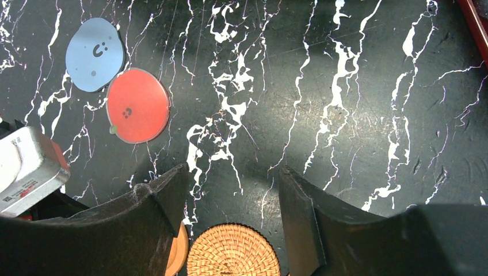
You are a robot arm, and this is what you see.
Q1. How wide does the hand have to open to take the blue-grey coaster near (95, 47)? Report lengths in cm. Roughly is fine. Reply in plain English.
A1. Measured across, the blue-grey coaster near (95, 47) comes to 9 centimeters.

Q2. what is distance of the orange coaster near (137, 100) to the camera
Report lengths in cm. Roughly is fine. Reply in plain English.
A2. In this image, the depth of the orange coaster near (137, 100) is roughly 29 centimeters.

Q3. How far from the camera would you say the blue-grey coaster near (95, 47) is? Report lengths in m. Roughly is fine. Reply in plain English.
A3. The distance from the camera to the blue-grey coaster near (95, 47) is 0.30 meters.

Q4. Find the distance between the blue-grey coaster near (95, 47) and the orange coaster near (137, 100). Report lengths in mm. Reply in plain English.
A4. Between the blue-grey coaster near (95, 47) and the orange coaster near (137, 100), the distance is 89 millimeters.

